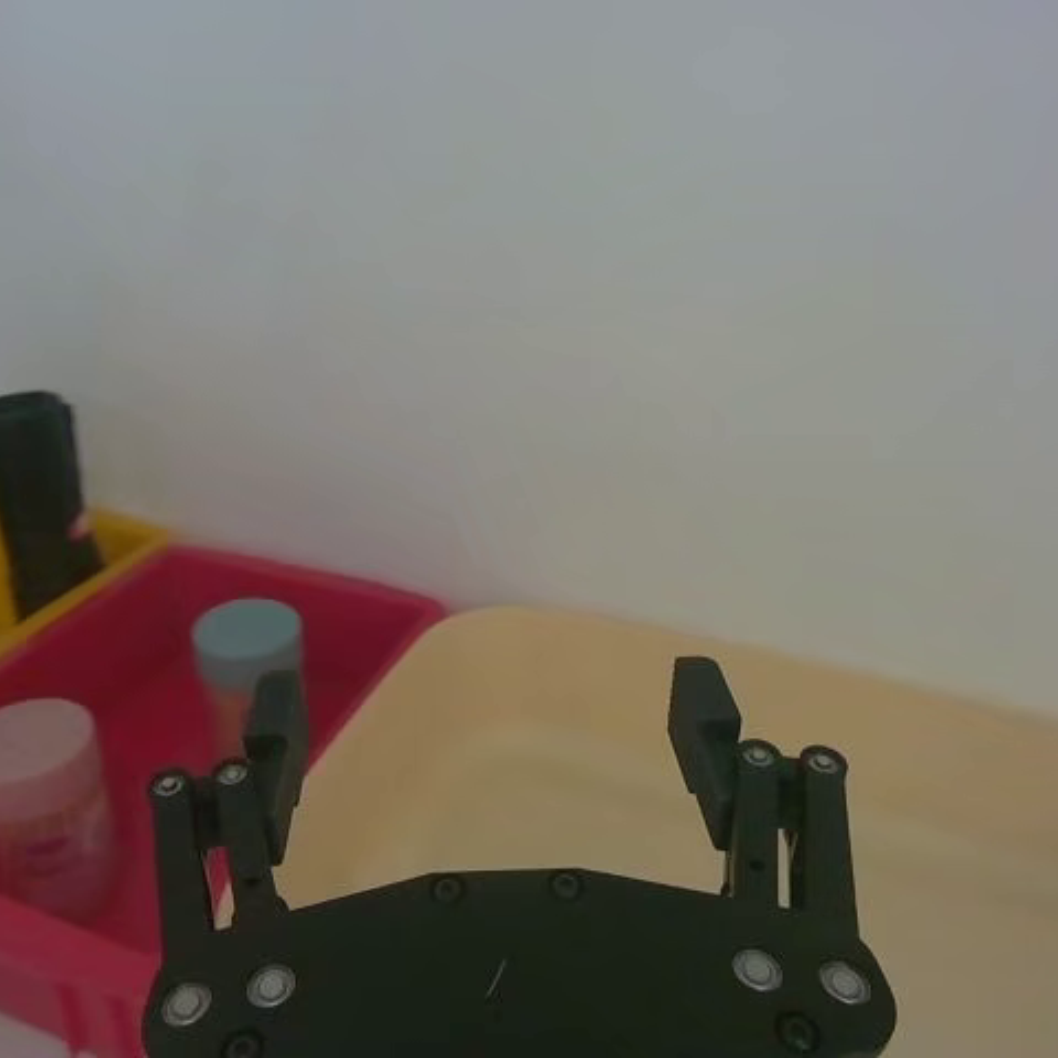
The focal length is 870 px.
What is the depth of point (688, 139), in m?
0.335
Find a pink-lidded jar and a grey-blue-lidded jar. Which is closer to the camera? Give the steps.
Pink-lidded jar: at (31, 776), depth: about 31.1 cm
Grey-blue-lidded jar: at (245, 640), depth: about 39.1 cm
Depths: 31.1 < 39.1
Closer to the camera: pink-lidded jar
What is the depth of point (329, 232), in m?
0.412
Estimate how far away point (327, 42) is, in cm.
37.6
